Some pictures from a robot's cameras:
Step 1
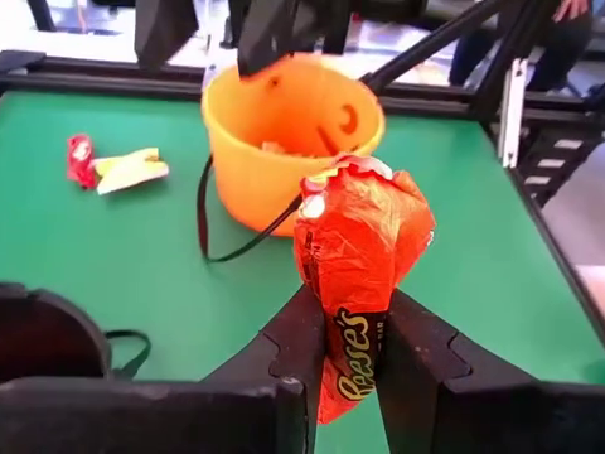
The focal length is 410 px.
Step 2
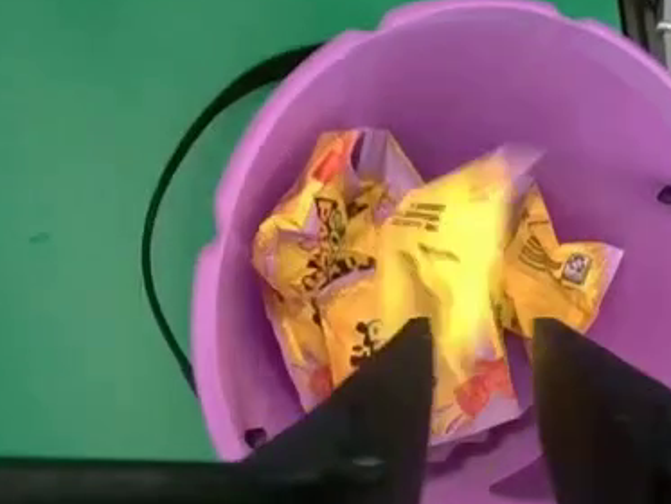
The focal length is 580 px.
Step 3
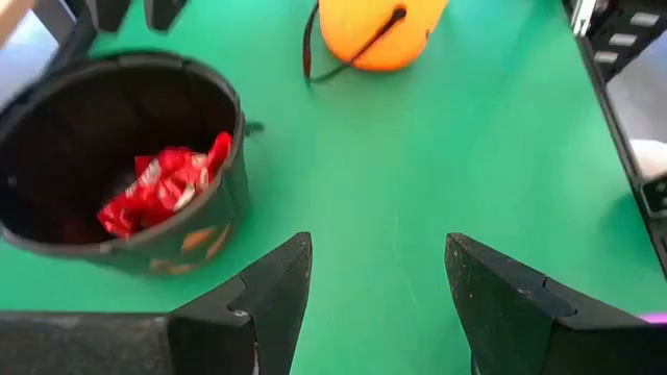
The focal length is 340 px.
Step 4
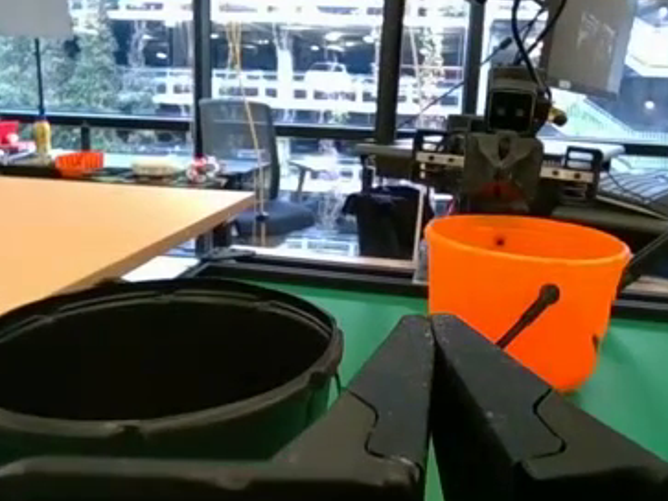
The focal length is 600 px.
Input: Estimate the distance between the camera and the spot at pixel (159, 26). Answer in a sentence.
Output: The spot at pixel (159, 26) lies at roughly 3476 mm from the camera.
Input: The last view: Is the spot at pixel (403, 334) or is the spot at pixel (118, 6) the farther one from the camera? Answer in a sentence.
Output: For the spot at pixel (403, 334) versus the spot at pixel (118, 6), the deeper object is the spot at pixel (118, 6).
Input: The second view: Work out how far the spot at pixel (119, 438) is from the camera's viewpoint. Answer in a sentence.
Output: The z-distance from the camera to the spot at pixel (119, 438) is 270 mm.
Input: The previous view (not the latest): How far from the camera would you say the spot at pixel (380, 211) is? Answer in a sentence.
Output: The estimated depth of the spot at pixel (380, 211) from the camera is 375 mm.
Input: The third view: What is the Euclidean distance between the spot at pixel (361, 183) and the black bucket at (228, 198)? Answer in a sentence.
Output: Measured point to point, the spot at pixel (361, 183) and the black bucket at (228, 198) are 172 mm apart.
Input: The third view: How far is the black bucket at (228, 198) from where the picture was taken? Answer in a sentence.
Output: The distance from the camera to the black bucket at (228, 198) is 257 mm.
